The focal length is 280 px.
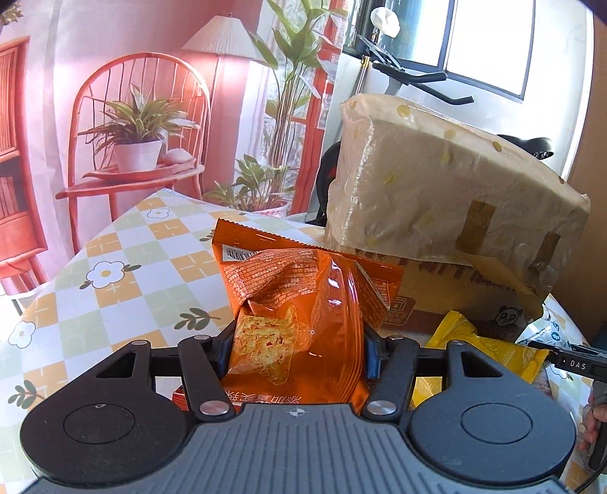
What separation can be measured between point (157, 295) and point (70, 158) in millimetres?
555

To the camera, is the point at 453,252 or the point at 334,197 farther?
the point at 334,197

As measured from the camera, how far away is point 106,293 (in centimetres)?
27.6

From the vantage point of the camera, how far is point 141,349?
0.278 feet

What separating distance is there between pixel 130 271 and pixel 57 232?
0.523 m

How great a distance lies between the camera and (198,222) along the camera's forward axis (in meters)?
0.444

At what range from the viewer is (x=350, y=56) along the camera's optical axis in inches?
49.29

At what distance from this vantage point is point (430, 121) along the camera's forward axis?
189 millimetres

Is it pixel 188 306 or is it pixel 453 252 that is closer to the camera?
pixel 453 252

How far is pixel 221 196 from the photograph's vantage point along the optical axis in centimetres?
92.1

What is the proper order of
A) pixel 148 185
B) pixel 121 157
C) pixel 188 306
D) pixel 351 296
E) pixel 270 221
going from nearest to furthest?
pixel 351 296, pixel 188 306, pixel 270 221, pixel 121 157, pixel 148 185

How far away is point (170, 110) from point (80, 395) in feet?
2.578

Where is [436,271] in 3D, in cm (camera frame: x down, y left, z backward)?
(1.5, -13.9, -25.7)

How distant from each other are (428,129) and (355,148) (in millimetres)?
67

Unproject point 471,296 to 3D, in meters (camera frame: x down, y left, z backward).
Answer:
(0.044, -0.192, -0.267)

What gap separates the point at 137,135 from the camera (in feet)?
2.032

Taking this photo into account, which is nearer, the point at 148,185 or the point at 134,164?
the point at 134,164

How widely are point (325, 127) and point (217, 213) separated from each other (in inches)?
29.97

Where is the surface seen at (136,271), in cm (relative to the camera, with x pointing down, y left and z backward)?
(1.8, 20.2, -31.8)

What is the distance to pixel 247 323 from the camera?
12.5 centimetres

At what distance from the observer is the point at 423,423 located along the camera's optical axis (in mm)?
51

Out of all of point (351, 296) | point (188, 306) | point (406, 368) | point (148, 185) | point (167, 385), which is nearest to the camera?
point (406, 368)

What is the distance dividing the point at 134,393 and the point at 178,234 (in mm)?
377
